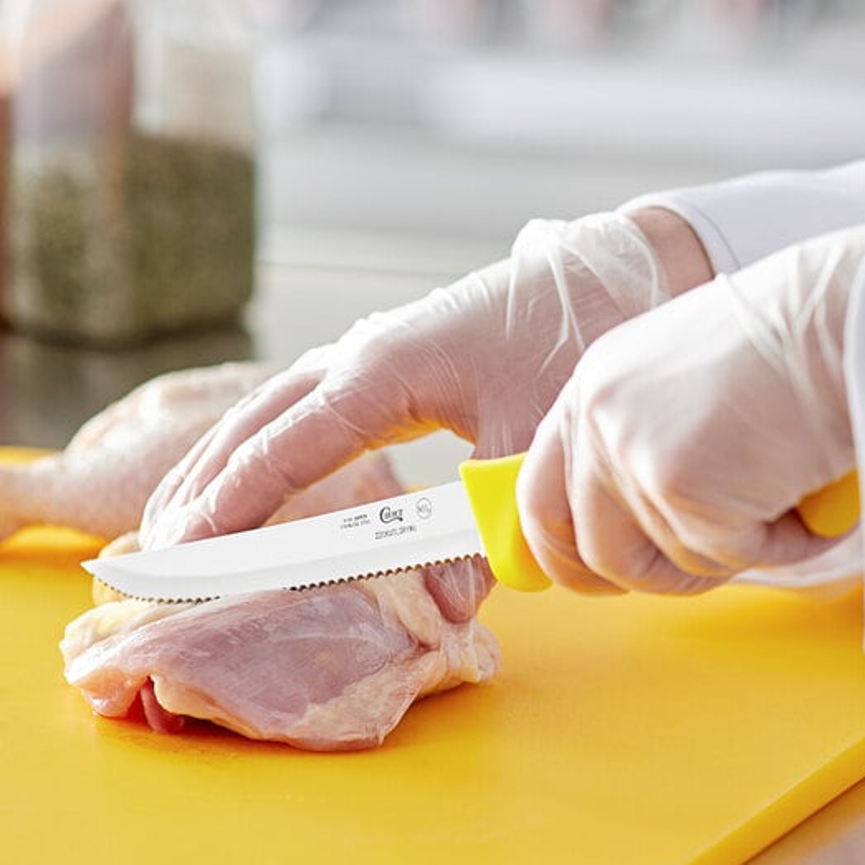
Say the depth of the yellow knife handle @ x=518, y=554. -> The camera is 100.0 cm from the yellow knife handle @ x=518, y=554.
how far apart the knife @ x=387, y=540 and the spot at x=402, y=554 -> approx 0.9 cm
The knife is how far from the camera? -> Around 106.4 cm.
How much is the distance from the spot at x=849, y=401 to the yellow knife handle @ x=518, y=554? -> About 15.3 cm apart.
For this image, determine the depth of the spot at x=402, y=554. -> 106.0 cm.
Along the optical axis, what's the offset from the spot at x=708, y=392 to the spot at x=748, y=751? -> Looks like 17.0 cm.
Guess how far the spot at x=849, y=401 is from the lens. -> 89.5 cm or so.
